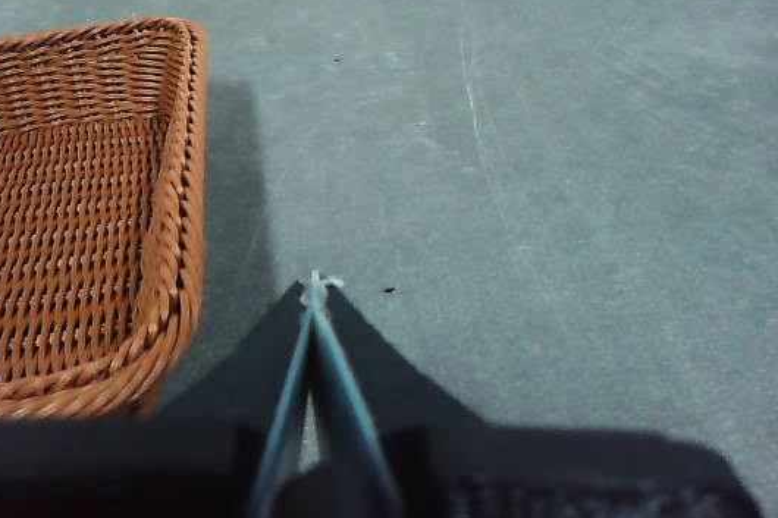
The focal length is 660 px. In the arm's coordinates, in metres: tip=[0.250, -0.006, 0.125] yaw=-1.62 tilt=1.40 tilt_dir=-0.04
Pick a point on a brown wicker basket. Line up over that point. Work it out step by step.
Brown wicker basket: at (22, 170)
Spot straight below the gripper: below the picture
Error right in the picture ≈ -0.174 m
Error up in the picture ≈ 0.221 m
Picture right, in the arm's axes = (cos(yaw), sin(yaw)) = (cos(-1.62), sin(-1.62)) = (-0.049, -0.999)
Picture up, in the arm's axes = (-sin(yaw), cos(yaw)) = (0.999, -0.049)
Move = error right · picture right + error up · picture up = -0.174 · (-0.049, -0.999) + 0.221 · (0.999, -0.049) = (0.229, 0.163) m
Goal = tip + move = (0.250, -0.006) + (0.229, 0.163) = (0.479, 0.157) m
Length of the move = √(0.229² + 0.163²) = 0.281 m
Lined up before moving (within 0.02 m)? 0.281 ≥ 0.02, so no
